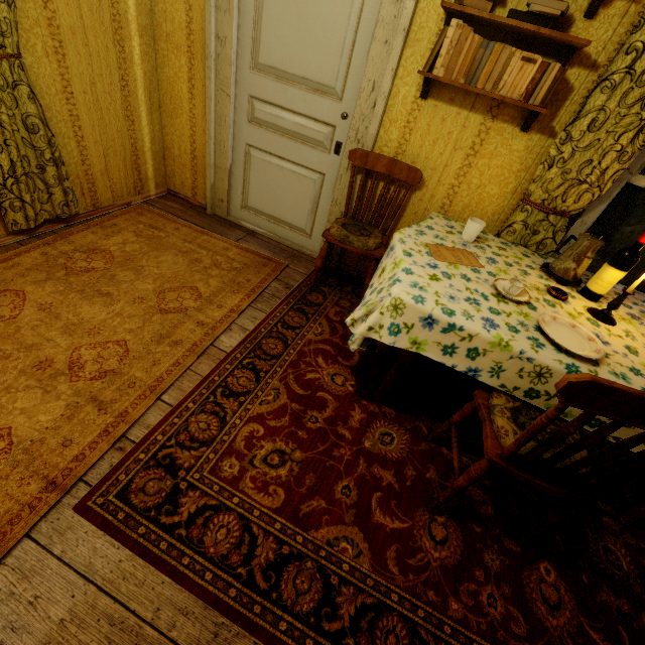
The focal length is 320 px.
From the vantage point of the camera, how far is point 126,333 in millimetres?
2021

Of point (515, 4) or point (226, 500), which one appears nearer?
point (226, 500)

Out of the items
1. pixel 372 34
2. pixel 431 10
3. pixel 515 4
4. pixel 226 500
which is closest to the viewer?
pixel 226 500

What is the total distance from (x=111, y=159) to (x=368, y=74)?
89.2 inches

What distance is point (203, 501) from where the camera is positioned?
1445 millimetres

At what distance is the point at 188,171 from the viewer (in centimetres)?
329

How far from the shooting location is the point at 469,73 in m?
1.87

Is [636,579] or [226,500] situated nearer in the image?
[226,500]

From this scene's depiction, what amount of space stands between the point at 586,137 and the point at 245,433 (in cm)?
256

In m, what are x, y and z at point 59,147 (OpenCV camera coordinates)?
(-1.98, -1.32, 2.43)

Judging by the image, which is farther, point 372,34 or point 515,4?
point 372,34

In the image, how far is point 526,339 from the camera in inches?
56.4

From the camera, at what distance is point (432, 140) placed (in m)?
2.31

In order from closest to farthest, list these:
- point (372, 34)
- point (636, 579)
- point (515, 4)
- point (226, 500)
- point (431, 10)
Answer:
1. point (226, 500)
2. point (636, 579)
3. point (515, 4)
4. point (431, 10)
5. point (372, 34)

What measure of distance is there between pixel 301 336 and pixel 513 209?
1796 millimetres

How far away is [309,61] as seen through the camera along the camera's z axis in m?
2.40

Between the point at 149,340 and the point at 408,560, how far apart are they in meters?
1.85

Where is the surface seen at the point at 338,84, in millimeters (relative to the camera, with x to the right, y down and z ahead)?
(117, -1780, 2408)

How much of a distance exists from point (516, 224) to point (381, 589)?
2.31 m

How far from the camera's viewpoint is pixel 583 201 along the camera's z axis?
2.04 meters

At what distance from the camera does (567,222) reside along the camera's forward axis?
2.26 m

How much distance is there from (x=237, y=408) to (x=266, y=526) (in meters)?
0.62

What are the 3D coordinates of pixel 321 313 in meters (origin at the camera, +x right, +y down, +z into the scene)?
(0.00, -0.07, 2.61)
